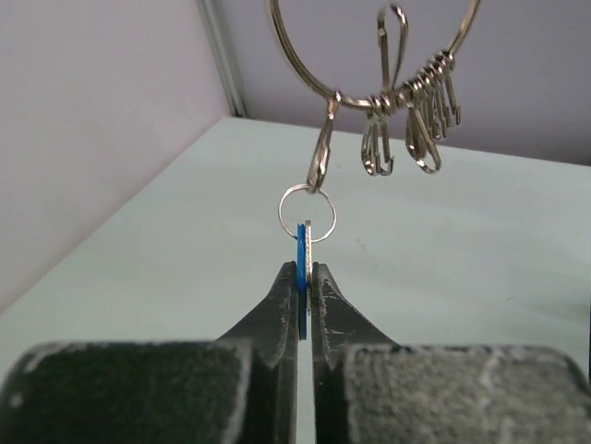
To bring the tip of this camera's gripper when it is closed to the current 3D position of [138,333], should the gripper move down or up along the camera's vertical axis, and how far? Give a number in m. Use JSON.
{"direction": "down", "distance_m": 0.120}

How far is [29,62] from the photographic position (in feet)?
1.780

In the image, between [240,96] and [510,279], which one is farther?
[240,96]

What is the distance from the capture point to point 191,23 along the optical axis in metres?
0.763

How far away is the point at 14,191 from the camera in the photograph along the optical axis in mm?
560

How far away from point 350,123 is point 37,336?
2.045 ft

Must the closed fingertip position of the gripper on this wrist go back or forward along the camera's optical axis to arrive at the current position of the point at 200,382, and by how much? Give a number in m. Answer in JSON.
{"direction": "back", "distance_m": 0.116}

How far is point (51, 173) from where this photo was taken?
1.961 ft

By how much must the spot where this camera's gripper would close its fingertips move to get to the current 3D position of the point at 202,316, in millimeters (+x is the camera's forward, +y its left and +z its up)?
(357, 121, -100)

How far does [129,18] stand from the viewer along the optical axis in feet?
2.141

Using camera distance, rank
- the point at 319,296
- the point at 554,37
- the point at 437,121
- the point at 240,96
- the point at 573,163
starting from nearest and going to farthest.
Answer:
the point at 319,296, the point at 437,121, the point at 554,37, the point at 573,163, the point at 240,96

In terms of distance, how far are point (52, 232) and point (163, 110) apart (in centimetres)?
29.0

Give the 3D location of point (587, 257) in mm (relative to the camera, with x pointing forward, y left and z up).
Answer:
(468, -359, -44)

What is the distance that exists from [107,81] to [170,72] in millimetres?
133

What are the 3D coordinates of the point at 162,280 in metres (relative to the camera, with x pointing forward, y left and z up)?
(0.564, 0.185, -0.082)

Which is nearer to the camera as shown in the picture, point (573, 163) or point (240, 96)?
point (573, 163)

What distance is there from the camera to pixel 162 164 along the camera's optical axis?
772 millimetres

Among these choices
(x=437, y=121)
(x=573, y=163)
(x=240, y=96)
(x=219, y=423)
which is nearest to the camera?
(x=219, y=423)

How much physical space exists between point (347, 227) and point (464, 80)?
0.322 metres

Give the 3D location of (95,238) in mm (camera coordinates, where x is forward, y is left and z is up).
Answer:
(654, 323, -26)

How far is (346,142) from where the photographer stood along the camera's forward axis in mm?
733

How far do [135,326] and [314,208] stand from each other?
29.8 cm

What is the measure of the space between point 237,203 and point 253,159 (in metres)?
0.122

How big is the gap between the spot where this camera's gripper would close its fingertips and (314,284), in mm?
31

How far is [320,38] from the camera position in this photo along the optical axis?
0.717m

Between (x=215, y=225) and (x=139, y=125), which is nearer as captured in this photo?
(x=215, y=225)

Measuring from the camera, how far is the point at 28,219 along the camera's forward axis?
58.2cm
